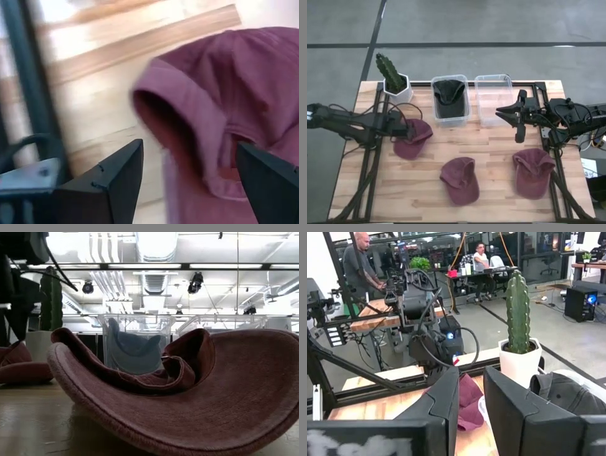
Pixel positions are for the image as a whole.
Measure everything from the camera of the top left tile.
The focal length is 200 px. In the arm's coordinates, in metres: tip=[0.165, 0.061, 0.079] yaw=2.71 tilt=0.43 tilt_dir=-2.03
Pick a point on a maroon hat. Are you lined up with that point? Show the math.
Maroon hat: at (265, 106)
Going straight down, the gripper lands at: (188, 146)
Error right in the image ~ 0.063 m
Error up in the image ~ 0.029 m
Image right, in the arm's axes = (cos(yaw), sin(yaw)) = (cos(2.71), sin(2.71)) = (-0.908, 0.418)
Image up, in the arm's axes = (-sin(yaw), cos(yaw)) = (-0.418, -0.908)
Move = error right * image right + error up * image up = 0.063 * (-0.908, 0.418) + 0.029 * (-0.418, -0.908) = (-0.069, 0.000) m
Target = tip + move = (0.165, 0.061) + (-0.069, 0.000) = (0.096, 0.061) m
Length of the move = sqrt((-0.069)**2 + 0.000**2) = 0.069 m
Lined up (within 0.02 m)? 0.069 >= 0.02, so no
